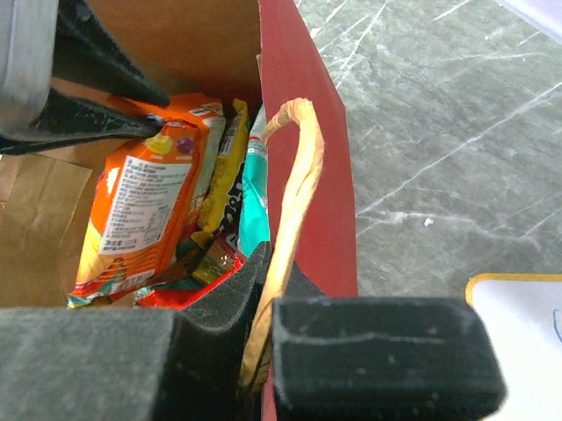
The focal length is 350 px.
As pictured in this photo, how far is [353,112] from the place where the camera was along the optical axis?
41.8cm

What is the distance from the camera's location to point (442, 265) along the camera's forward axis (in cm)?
38.1

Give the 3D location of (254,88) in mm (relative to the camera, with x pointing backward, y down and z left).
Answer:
(-301, -105, 29)

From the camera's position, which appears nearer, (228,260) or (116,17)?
(116,17)

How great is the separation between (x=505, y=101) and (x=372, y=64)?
0.517 ft

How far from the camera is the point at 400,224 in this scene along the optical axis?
39.3cm

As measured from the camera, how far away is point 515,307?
1.048ft

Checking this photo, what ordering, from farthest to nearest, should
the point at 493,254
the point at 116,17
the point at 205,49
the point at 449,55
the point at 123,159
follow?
the point at 449,55
the point at 493,254
the point at 205,49
the point at 116,17
the point at 123,159

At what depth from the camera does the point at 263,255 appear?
126 mm

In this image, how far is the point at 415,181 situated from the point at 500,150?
0.099 m

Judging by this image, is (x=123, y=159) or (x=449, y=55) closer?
(x=123, y=159)

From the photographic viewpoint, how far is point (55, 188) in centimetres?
23.4

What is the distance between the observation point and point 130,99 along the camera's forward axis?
0.200m

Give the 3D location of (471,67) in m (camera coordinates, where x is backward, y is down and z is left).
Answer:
(-0.402, -0.166, -0.216)

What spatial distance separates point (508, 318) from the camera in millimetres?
322

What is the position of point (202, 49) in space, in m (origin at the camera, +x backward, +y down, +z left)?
(-0.251, -0.116, 0.062)

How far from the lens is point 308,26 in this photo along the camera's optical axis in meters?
0.440

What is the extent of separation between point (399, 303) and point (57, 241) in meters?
0.275

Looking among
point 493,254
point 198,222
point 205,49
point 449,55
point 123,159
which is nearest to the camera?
point 123,159

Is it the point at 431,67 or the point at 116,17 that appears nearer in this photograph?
the point at 116,17

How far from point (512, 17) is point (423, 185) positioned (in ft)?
0.741

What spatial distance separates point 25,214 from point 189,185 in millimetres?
108

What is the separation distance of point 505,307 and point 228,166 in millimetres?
288
